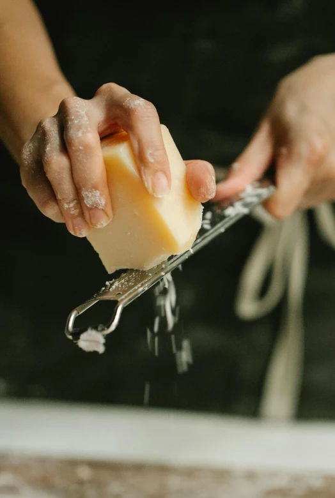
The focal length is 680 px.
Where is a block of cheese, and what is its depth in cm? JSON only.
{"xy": [144, 211], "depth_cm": 40.3}
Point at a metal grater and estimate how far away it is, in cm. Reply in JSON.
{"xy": [153, 275], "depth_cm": 40.5}
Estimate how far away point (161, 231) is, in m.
0.406
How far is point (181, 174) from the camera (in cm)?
42.2
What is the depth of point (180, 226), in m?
0.411
